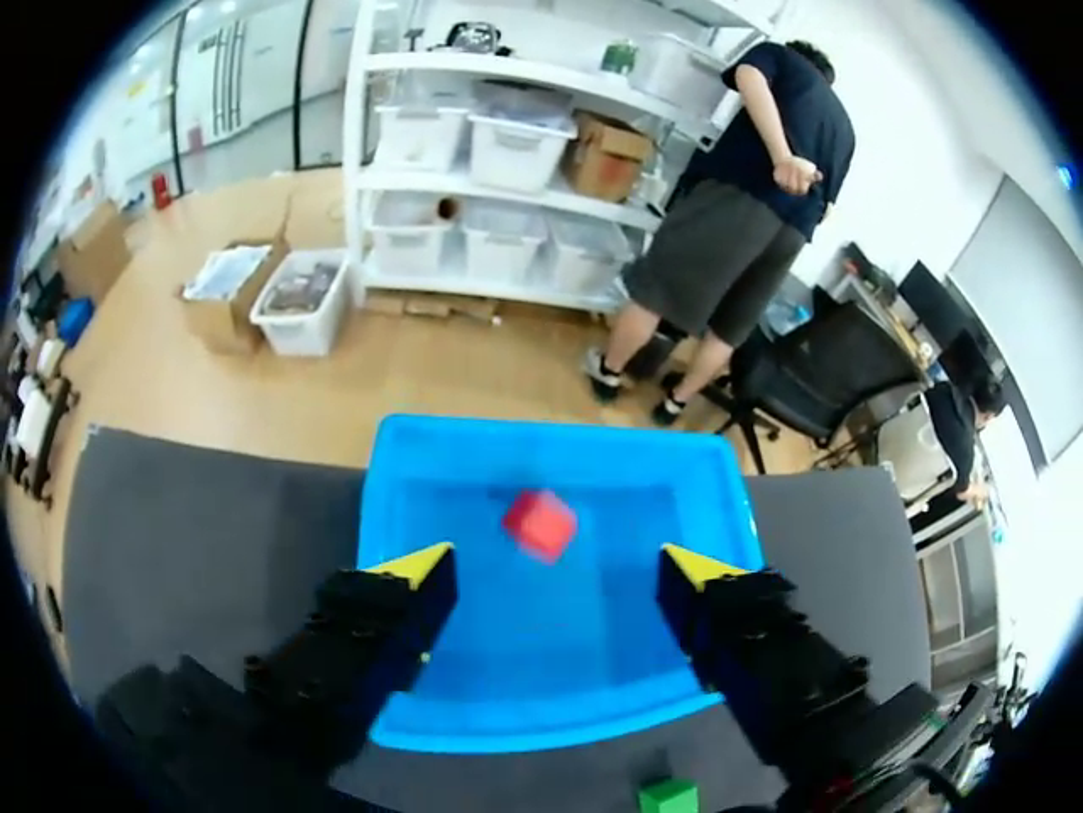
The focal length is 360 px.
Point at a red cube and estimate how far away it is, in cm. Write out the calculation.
Pixel: (538, 524)
Edge pixels: (512, 504), (569, 542)
Span in the image = √((569 − 512)² + (542 − 504)²) = 69 px
Actual span ≈ 4.2 cm
Depth = focal length × actual span / span in the image = 360 × 4.2 / 69 = 21.9 cm
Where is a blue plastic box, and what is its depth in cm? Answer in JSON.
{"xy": [510, 686], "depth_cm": 17.1}
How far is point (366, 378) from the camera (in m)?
1.085
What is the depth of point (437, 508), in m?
0.221
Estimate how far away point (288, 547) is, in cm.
17.5
